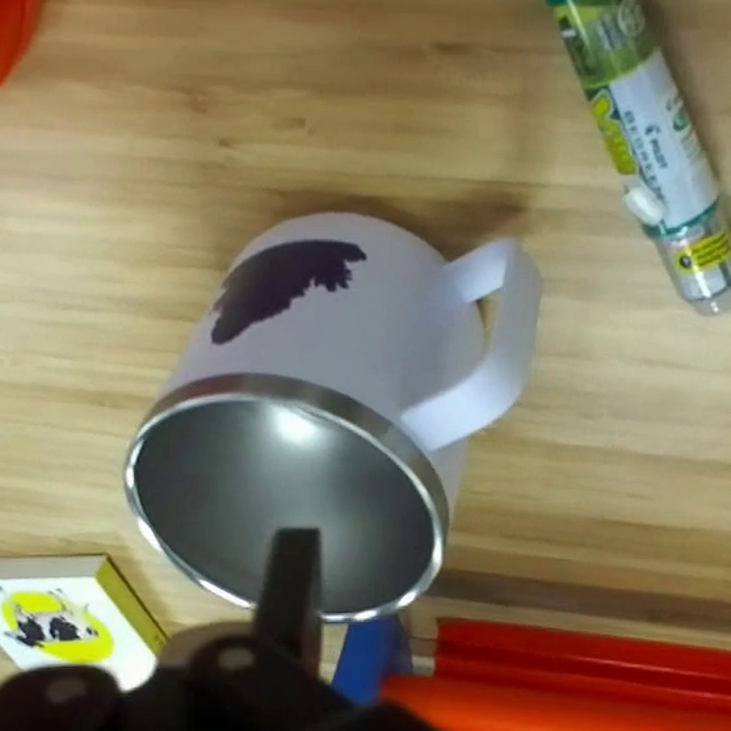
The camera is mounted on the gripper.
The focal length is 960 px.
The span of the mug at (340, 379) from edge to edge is 8 centimeters.
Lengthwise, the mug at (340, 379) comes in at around 12 centimeters.
